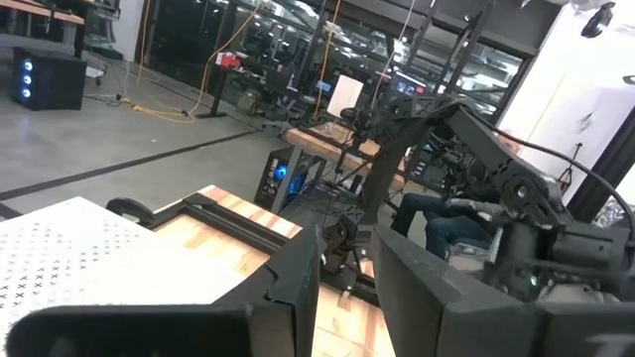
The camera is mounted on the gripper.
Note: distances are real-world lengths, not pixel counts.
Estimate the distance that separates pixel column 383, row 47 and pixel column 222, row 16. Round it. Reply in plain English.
Taking depth into account, pixel column 383, row 47 and pixel column 222, row 16 are 2.4 m apart.
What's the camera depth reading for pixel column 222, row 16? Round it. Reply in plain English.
The distance from the camera to pixel column 222, row 16 is 4.6 m.
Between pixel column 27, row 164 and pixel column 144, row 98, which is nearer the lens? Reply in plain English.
In the depth comparison of pixel column 144, row 98 and pixel column 27, row 164, the closer one is pixel column 27, row 164.
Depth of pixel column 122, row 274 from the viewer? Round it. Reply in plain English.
In this image, the depth of pixel column 122, row 274 is roughly 0.4 m.
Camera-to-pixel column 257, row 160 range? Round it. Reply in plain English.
From where the picture was taken, pixel column 257, row 160 is about 3.9 m away.
